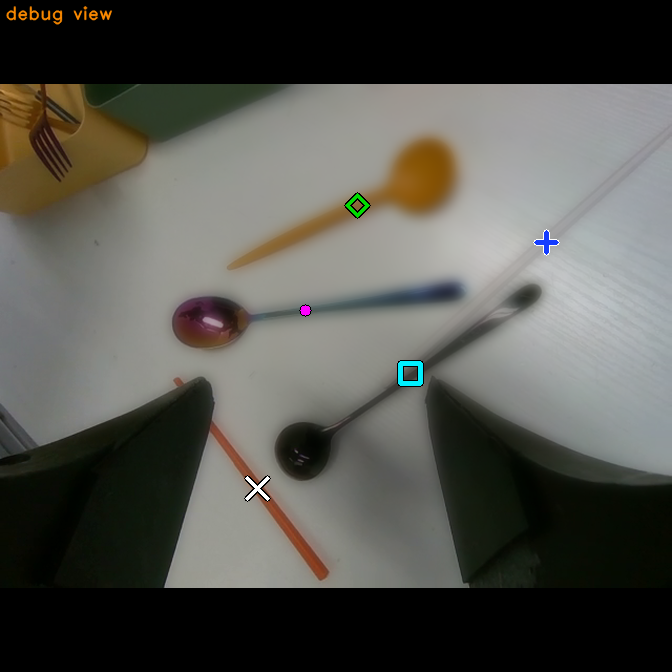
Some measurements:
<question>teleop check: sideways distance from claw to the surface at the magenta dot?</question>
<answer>left by 1.7 cm</answer>
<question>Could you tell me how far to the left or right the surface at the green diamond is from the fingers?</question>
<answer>right by 1.9 cm</answer>
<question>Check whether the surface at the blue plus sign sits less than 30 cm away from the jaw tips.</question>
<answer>yes</answer>
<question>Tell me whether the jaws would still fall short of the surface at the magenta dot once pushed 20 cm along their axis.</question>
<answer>no</answer>
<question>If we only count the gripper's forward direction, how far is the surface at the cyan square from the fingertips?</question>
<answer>7.0 cm</answer>
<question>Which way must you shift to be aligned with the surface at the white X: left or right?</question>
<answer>left</answer>
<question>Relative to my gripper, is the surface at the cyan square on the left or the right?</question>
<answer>right</answer>
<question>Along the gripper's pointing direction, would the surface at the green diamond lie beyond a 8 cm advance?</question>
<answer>yes</answer>
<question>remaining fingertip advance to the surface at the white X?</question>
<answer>2.7 cm</answer>
